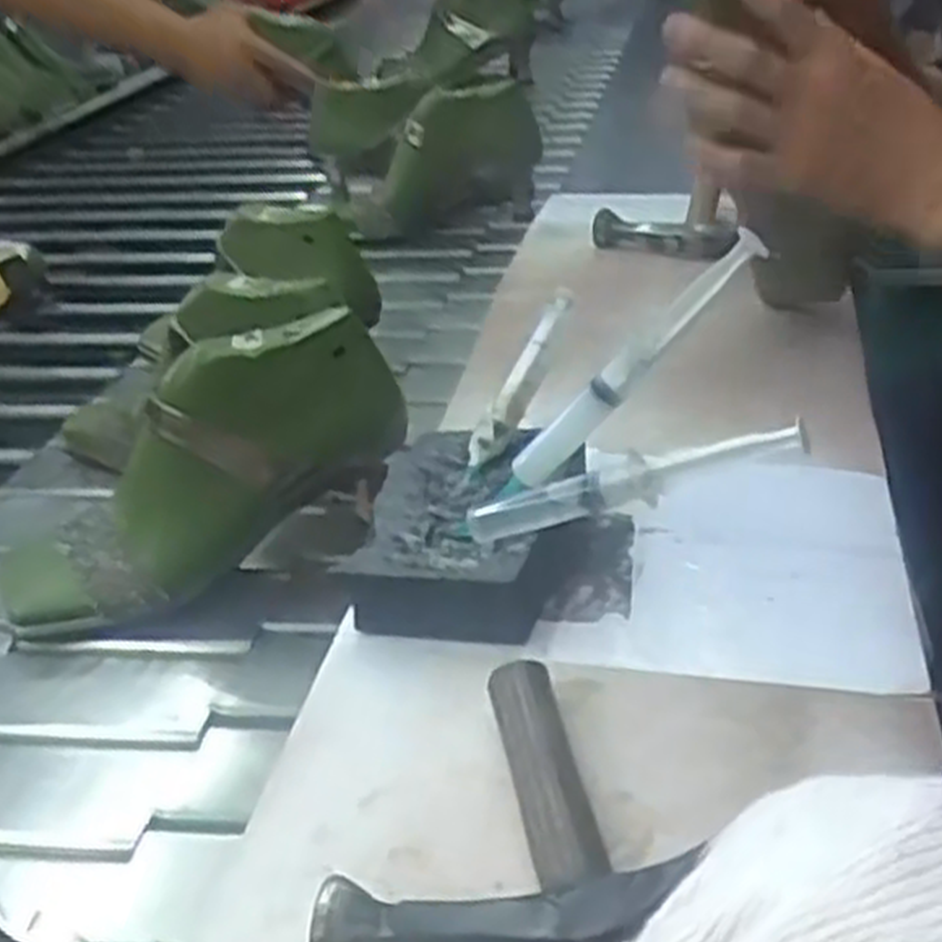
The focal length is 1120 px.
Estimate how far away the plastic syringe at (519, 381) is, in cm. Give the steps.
Edges: (571, 299), (468, 473)
Real size ≈ 10.0 cm
Apparent size = sqrt((571 - 468)^2 + (473 - 299)^2) = 202 px
Distance = focal length * real size / apparent size = 1120 * 10.0 / 202 = 55.4 cm
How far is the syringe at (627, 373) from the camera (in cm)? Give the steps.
Edges: (756, 237), (502, 498)
Real size ≈ 15.3 cm
Apparent size = sqrt((756 - 502)^2 + (498 - 237)^2) = 364 px
Distance = focal length * real size / apparent size = 1120 * 15.3 / 364 = 47.1 cm
